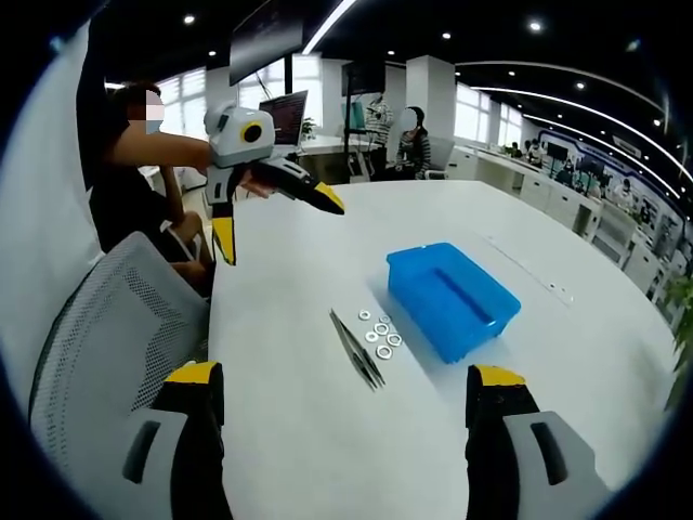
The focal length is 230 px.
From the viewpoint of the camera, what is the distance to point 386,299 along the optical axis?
1.057ft

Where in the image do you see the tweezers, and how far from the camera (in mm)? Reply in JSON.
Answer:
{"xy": [357, 349], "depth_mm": 252}

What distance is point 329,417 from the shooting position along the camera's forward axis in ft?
0.600

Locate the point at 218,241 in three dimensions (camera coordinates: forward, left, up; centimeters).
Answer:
(19.3, 12.3, 2.2)

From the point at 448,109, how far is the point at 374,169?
2707mm

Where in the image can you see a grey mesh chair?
(103,336)

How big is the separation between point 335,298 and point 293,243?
0.178 meters

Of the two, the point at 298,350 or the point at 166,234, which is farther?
the point at 166,234

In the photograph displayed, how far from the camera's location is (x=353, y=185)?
79.0 centimetres

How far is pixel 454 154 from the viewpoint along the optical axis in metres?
2.875

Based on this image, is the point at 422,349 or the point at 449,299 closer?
the point at 422,349

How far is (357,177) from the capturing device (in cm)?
245.3

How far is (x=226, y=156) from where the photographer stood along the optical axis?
0.213m

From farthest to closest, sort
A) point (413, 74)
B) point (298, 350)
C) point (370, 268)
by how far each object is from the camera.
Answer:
point (413, 74) > point (370, 268) > point (298, 350)

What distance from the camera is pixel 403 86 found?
11.880 ft

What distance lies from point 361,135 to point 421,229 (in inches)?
79.02

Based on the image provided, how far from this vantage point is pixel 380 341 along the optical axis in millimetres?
261

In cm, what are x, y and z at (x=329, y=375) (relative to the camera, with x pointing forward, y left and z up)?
(22.3, 1.9, -11.8)

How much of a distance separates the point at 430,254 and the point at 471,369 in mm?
269
